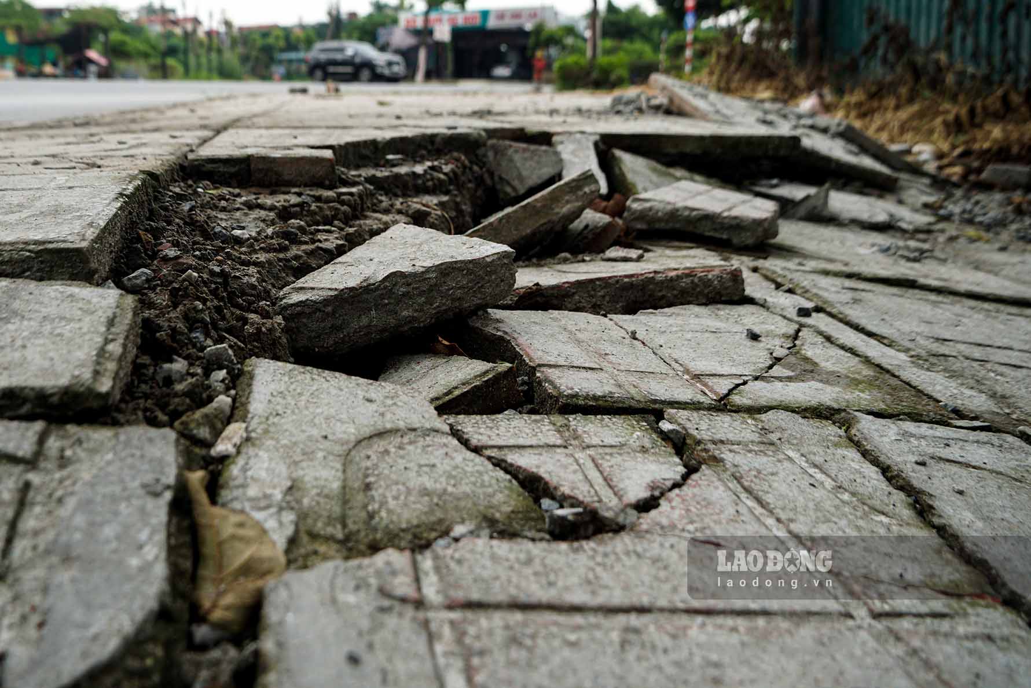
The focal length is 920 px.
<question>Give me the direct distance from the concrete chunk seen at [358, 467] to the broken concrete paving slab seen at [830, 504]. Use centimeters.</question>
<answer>37.2 centimeters.</answer>
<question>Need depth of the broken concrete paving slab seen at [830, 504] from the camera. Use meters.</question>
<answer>0.734 meters.</answer>
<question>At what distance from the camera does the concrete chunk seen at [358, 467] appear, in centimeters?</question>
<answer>69.1 centimeters.</answer>
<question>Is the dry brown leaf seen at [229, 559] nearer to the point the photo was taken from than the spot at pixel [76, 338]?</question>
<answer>Yes.</answer>
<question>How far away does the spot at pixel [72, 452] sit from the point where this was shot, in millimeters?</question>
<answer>617 millimeters.</answer>
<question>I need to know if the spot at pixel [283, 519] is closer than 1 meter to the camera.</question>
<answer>Yes.</answer>
